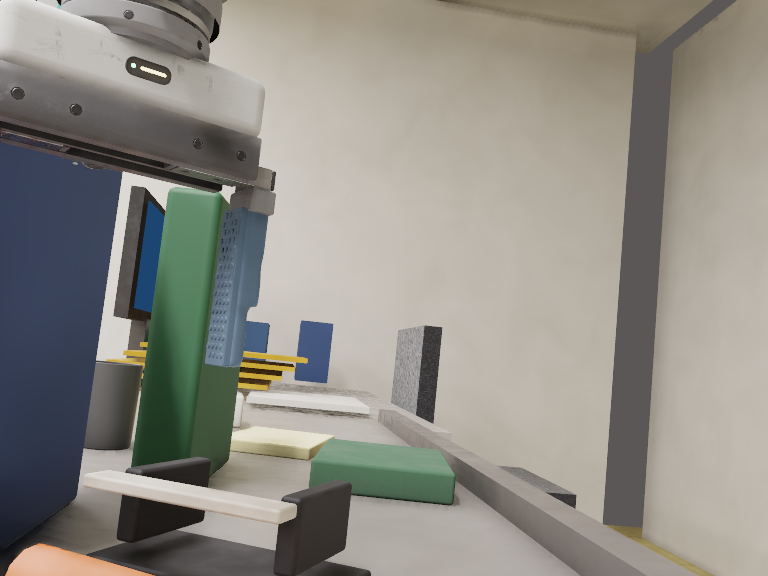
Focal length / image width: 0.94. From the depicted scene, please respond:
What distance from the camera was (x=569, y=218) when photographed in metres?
4.39

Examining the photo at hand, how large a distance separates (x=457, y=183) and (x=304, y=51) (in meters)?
1.19

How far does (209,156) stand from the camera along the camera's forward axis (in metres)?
0.31

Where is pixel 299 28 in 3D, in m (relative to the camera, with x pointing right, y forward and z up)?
(-0.500, 4.267, 1.535)

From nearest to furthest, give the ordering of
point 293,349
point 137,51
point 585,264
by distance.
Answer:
point 137,51, point 293,349, point 585,264

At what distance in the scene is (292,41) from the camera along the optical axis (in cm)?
425.5

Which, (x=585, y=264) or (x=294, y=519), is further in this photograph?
(x=585, y=264)

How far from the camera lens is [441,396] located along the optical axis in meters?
4.19

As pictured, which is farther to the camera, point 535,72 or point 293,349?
point 535,72

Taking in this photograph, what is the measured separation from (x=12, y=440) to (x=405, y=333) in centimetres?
271.5

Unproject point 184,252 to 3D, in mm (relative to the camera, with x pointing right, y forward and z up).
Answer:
(-195, 704, 35)

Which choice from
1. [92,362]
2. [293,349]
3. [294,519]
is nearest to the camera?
[294,519]

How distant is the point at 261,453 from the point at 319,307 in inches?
123.23

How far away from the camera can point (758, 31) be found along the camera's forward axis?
12.876 feet

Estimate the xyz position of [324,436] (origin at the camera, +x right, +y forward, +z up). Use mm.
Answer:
(-97, 1176, -242)

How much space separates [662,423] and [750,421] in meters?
0.85

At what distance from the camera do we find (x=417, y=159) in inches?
169.09

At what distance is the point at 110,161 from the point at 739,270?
406.2 centimetres

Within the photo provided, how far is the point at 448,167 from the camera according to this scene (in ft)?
14.16

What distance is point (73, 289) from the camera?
548 millimetres

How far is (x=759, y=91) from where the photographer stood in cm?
385.4

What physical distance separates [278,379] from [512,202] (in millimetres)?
2443

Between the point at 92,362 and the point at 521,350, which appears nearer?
the point at 92,362
